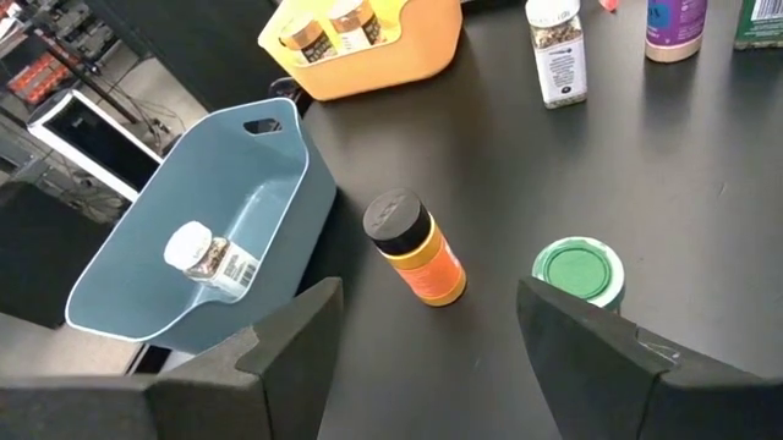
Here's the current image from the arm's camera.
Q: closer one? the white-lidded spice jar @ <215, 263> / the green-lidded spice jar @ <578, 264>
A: the green-lidded spice jar
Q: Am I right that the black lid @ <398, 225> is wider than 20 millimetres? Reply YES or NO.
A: YES
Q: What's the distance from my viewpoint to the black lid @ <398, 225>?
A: 270 millimetres
